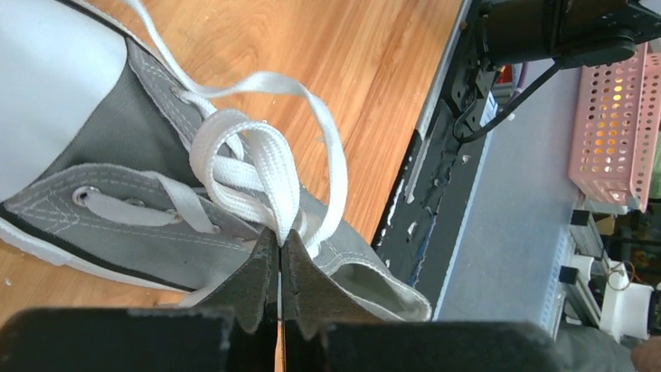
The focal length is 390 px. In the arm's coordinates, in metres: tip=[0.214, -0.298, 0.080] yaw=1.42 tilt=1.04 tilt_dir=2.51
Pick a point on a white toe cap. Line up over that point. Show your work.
White toe cap: at (3, 88)
Spot straight below the gripper: (193, 219)
Gap right in the image ≈ -0.085 m
Gap up in the image ≈ 0.048 m
Image right, in the arm's axes = (cos(yaw), sin(yaw)) = (cos(1.42), sin(1.42)) = (0.150, 0.989)
Image up, in the arm's axes = (-sin(yaw), cos(yaw)) = (-0.989, 0.150)
Move = gap right · image right + gap up · image up = -0.085 · (0.150, 0.989) + 0.048 · (-0.989, 0.150) = (-0.060, -0.077) m
New position = tip + move = (0.214, -0.298) + (-0.060, -0.077) = (0.154, -0.375) m
Length of the move = √((-0.060)² + (-0.077)²) = 0.098 m
Lined up already (within 0.02 m)? 0.098 ≥ 0.02, so no
